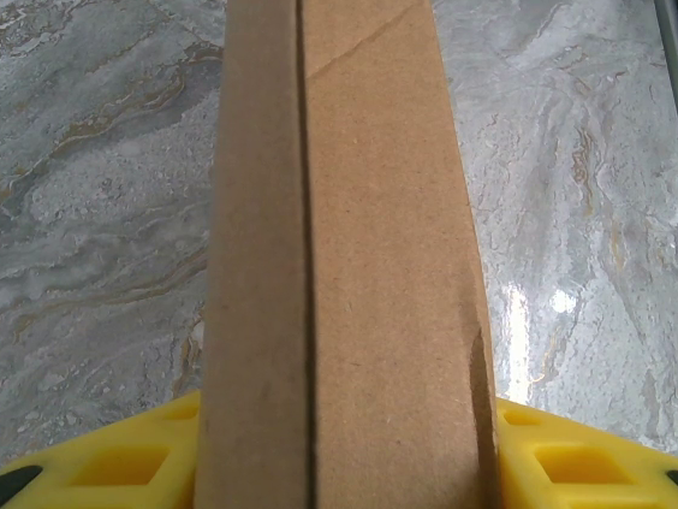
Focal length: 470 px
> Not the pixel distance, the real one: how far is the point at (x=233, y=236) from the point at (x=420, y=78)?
0.043 meters
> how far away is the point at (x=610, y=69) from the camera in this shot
0.372 meters
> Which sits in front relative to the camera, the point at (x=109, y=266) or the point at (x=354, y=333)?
the point at (x=354, y=333)
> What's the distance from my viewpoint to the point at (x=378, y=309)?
0.067 meters
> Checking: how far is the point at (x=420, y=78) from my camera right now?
0.083 meters
